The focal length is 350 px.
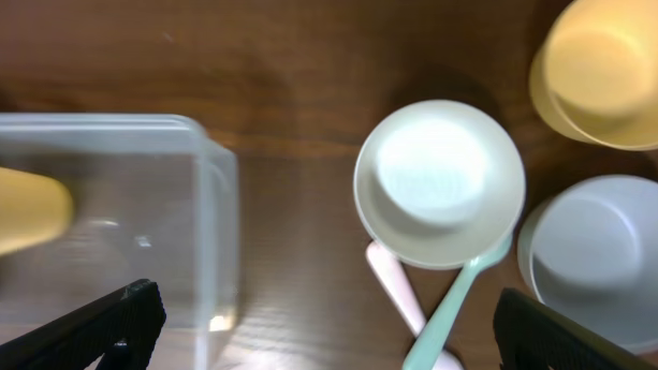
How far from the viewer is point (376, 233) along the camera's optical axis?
0.259 metres

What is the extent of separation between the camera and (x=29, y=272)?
312 millimetres

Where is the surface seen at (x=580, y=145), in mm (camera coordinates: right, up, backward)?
(208, 33, -289)

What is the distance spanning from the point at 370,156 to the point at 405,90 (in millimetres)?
68

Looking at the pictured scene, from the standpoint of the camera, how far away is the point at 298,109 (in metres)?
0.303

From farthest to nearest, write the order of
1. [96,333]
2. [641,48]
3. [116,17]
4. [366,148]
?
[116,17]
[641,48]
[366,148]
[96,333]

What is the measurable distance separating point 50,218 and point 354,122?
0.890 ft

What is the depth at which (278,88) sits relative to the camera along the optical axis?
305mm

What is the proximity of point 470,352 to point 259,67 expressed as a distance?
0.994 ft

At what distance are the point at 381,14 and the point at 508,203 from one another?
188 mm

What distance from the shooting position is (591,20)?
0.280 metres

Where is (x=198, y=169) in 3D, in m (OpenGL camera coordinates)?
(-0.116, 0.013, -0.306)

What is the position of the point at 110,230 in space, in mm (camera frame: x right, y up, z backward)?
(-197, -41, -309)

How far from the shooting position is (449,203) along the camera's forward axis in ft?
0.965

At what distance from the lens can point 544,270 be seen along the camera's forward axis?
287 mm

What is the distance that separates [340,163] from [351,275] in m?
0.096

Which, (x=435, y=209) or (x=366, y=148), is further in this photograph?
(x=435, y=209)

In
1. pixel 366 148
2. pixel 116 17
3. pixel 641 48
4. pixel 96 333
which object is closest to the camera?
pixel 96 333

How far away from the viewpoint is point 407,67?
0.980 feet

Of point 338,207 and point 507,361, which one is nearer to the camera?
point 507,361

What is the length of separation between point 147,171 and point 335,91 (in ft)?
0.596

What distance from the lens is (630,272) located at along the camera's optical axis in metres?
0.283
